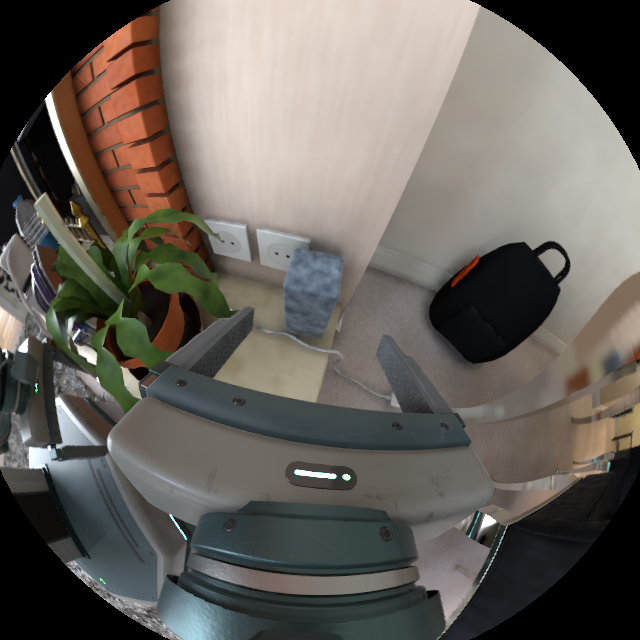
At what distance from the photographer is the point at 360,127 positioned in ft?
0.448

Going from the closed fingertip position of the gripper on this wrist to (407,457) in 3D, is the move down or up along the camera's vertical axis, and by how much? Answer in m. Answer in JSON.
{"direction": "down", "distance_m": 0.032}

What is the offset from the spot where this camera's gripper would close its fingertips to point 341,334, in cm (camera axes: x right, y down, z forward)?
(6.7, 3.2, 42.9)

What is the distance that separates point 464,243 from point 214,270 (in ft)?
2.370

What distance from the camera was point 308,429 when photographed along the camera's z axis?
6.2cm

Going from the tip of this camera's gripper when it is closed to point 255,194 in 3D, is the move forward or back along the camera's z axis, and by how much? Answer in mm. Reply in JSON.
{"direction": "forward", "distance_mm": 26}

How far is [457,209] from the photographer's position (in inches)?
18.11

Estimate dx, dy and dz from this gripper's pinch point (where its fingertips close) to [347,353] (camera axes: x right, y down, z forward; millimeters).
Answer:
(83, 86, 406)

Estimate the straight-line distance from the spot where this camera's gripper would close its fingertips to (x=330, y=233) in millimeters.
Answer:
143

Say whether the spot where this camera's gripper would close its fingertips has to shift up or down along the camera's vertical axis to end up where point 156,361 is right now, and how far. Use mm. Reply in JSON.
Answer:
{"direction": "down", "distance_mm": 24}

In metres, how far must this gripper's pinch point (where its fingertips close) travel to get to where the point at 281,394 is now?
0.180

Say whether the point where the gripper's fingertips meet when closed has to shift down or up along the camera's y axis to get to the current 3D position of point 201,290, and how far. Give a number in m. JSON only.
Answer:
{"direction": "up", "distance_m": 0.040}

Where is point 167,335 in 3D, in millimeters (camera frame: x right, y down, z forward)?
(-193, 20, 221)

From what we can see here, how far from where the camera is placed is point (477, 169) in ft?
1.094

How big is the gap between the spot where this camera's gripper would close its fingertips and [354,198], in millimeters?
156

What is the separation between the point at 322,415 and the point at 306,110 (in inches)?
9.33

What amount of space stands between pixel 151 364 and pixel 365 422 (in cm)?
17.8

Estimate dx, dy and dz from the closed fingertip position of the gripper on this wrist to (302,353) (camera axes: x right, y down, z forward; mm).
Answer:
(-28, 47, 163)

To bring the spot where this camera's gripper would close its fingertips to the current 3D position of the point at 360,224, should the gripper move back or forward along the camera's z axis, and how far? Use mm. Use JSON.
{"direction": "forward", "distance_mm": 35}

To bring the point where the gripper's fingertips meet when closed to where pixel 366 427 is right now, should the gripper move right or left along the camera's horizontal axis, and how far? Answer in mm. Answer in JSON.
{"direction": "right", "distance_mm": 19}
